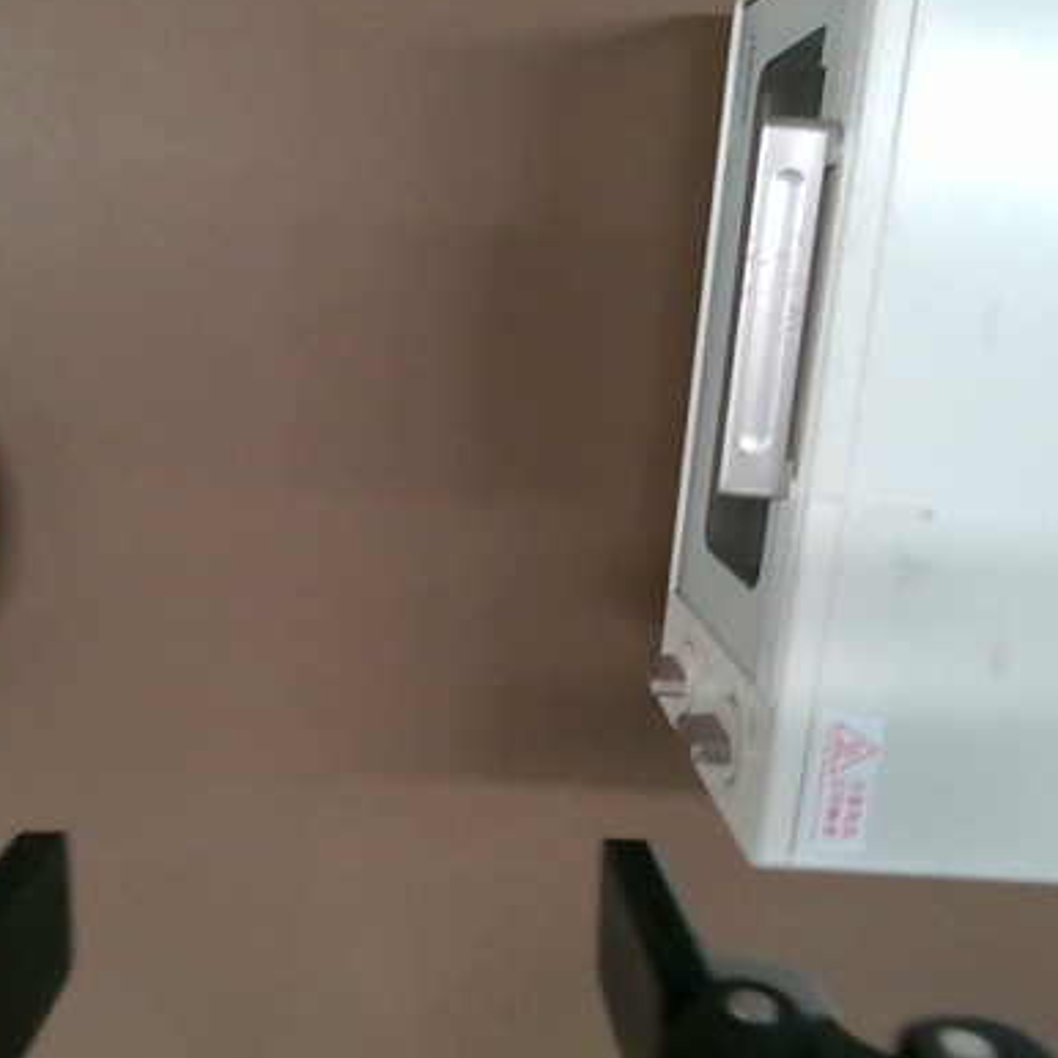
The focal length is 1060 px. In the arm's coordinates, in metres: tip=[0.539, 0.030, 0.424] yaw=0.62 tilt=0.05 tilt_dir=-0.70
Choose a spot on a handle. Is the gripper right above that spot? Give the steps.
Handle: pixel (793, 143)
Going straight down, the gripper lands at: (394, 453)
Offset right in the image ≈ 0.144 m
Offset up in the image ≈ 0.131 m
Image right, in the arm's axes = (cos(yaw), sin(yaw)) = (cos(0.62), sin(0.62)) = (0.814, 0.581)
Image up, in the arm's axes = (-sin(yaw), cos(yaw)) = (-0.581, 0.814)
Move = offset right × image right + offset up × image up = 0.144 × (0.814, 0.581) + 0.131 × (-0.581, 0.814) = (0.041, 0.190) m
New position = tip + move = (0.539, 0.030) + (0.041, 0.190) = (0.580, 0.220) m
Distance to move = √(0.041² + 0.190²) = 0.194 m
Lined up (within 0.02 m)? 0.194 ≥ 0.02, so no
